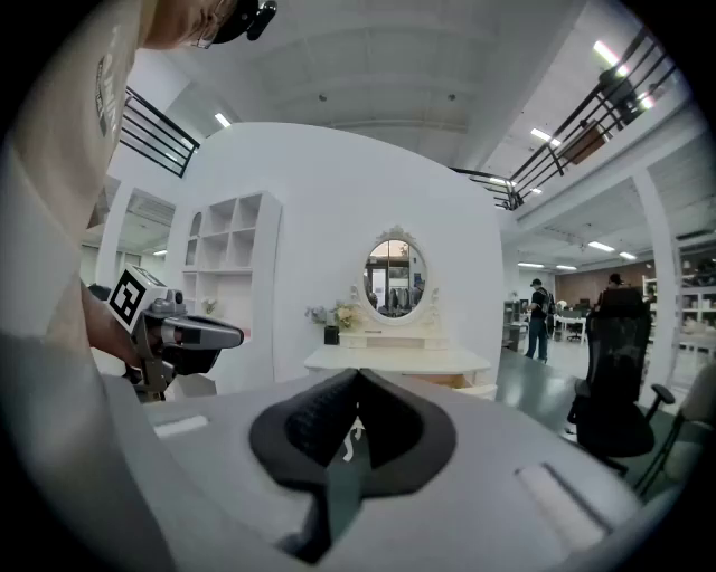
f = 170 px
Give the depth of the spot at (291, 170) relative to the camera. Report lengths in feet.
roughly 4.6 ft
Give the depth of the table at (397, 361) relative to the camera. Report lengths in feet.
roughly 2.9 ft
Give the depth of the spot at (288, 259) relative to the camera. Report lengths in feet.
roughly 4.4 ft
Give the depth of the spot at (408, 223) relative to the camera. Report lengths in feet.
roughly 4.1 ft
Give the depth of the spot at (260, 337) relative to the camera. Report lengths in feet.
roughly 3.8 ft
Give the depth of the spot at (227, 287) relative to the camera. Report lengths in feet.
roughly 4.3 ft
